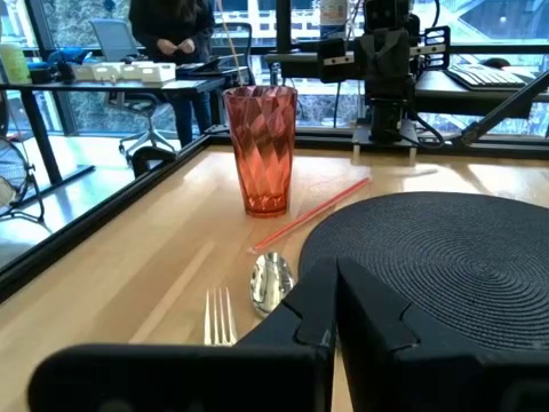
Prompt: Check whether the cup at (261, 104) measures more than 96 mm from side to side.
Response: No.

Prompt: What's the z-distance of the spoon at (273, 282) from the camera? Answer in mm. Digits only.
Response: 355

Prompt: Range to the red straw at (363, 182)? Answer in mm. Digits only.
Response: 621

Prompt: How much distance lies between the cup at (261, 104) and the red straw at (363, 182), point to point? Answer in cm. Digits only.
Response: 24.8

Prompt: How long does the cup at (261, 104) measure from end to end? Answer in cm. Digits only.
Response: 17.8

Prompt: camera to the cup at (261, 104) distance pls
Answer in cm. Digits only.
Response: 44.4

